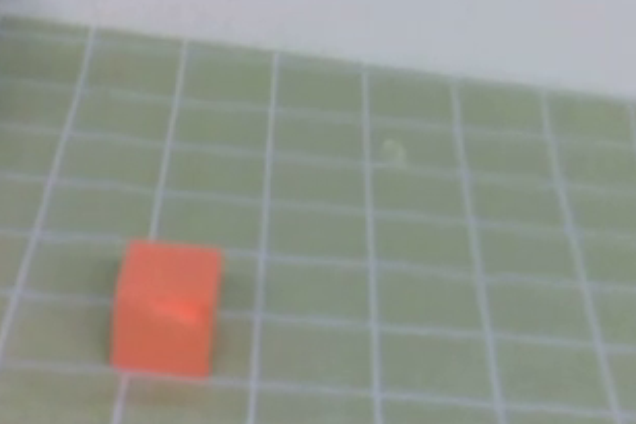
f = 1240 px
Question: i need the depth for the orange cube at (166, 307)
I need it in cm. A rough figure will do. Use a full sentence.
Answer: Measured from the camera, the orange cube at (166, 307) is 47 cm away.

Question: Can the hand, opened 5 cm, get around the orange cube at (166, 307)?
Answer: Yes

